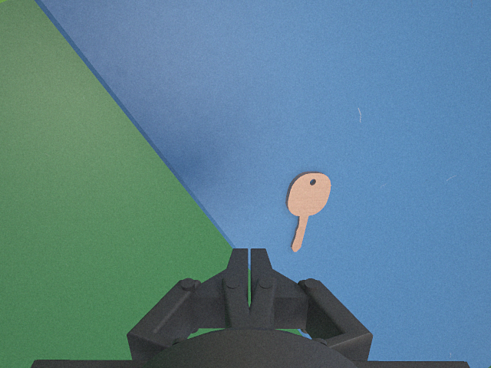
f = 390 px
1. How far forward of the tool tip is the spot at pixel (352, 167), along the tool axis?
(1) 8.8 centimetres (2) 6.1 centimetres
1
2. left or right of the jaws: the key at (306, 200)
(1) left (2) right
2
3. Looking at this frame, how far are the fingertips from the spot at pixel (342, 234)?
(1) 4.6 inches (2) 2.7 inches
1
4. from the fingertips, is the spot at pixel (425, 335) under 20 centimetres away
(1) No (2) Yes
1
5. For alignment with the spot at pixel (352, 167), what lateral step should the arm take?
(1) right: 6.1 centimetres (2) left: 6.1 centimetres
1
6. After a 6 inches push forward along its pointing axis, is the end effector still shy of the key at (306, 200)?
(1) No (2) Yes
1
